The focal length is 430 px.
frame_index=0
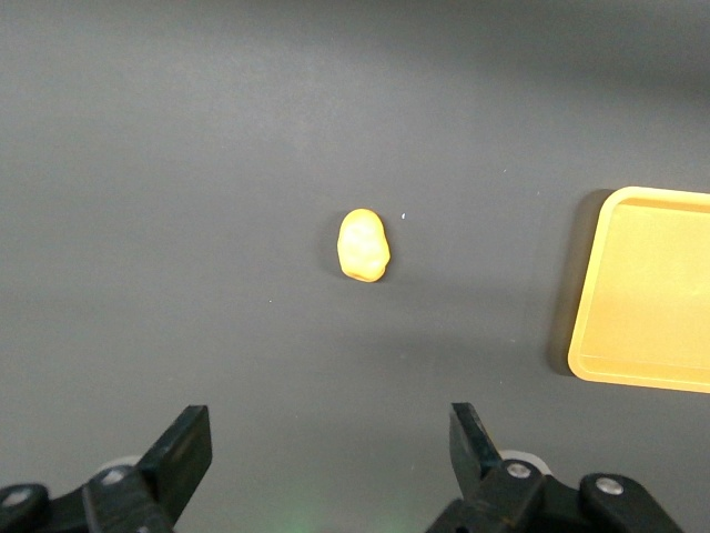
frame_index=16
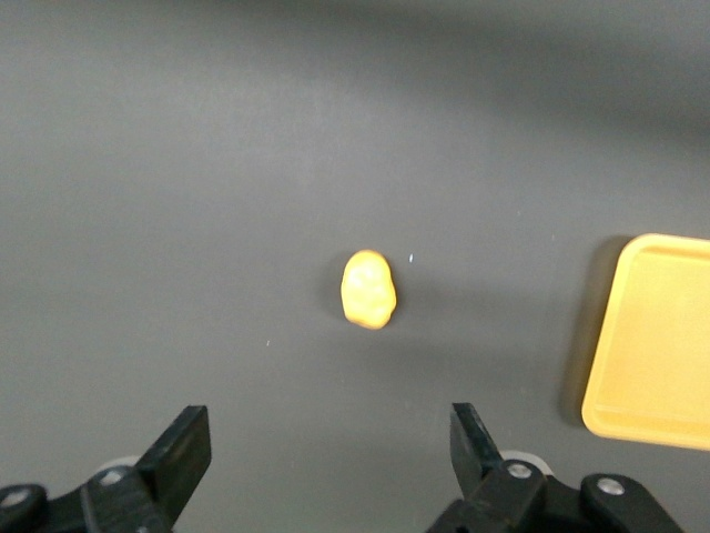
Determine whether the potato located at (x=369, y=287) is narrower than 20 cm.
yes

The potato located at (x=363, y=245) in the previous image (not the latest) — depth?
It's roughly 53.7 cm from the lens.

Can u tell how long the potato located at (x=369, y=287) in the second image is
Looks like 9.5 cm.

